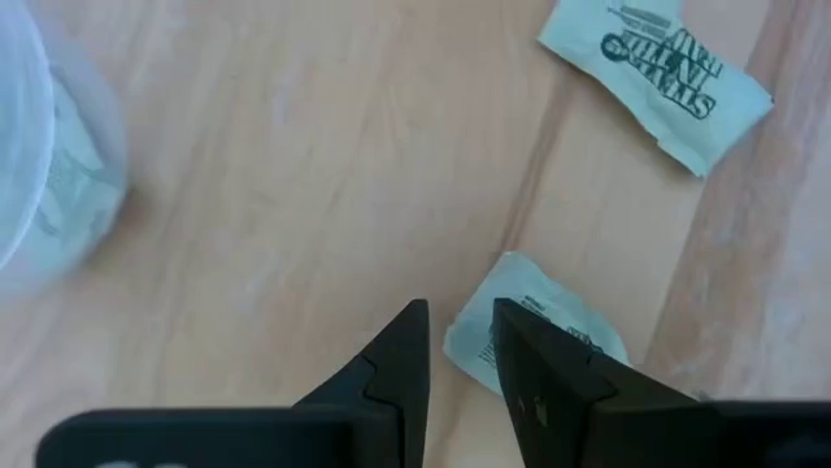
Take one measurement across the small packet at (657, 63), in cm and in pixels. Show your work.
Real span ≈ 2.5 cm
Endpoints: (623, 102), (687, 30)
Span in the image = sqrt((687 - 623)^2 + (102 - 30)^2) = 96 px
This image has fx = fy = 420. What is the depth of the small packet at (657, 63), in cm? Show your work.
Distance = focal length * real span / span in the image = 420 * 2.5 / 96 = 10.9 cm
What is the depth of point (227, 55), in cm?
11.3
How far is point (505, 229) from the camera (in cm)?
11.0
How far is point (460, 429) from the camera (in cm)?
10.9
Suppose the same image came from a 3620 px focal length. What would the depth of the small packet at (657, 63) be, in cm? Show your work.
Distance = focal length * real span / span in the image = 3620 * 2.5 / 96 = 94.3 cm
